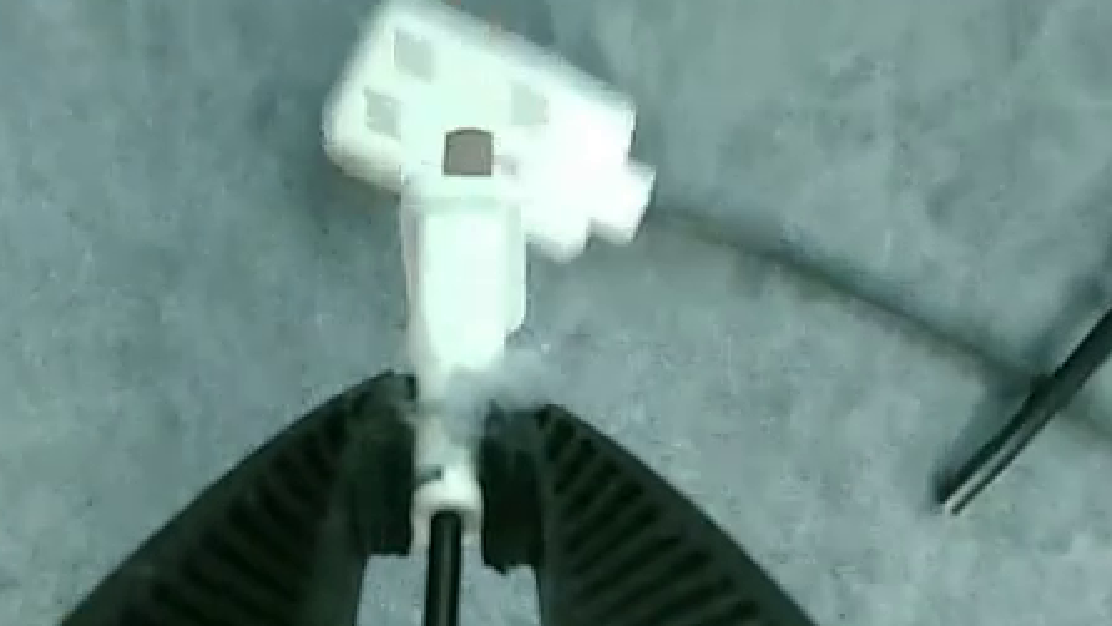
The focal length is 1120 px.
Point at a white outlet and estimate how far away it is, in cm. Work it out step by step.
Location: (432, 68)
Edges: (348, 65), (644, 204)
Span in the image = √((644 − 348)² + (204 − 65)²) = 327 px
True span ≈ 5.6 cm
Depth = focal length × true span / span in the image = 1120 × 5.6 / 327 = 19.2 cm
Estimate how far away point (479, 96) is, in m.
0.189
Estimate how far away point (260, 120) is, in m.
0.207
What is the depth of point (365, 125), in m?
0.188
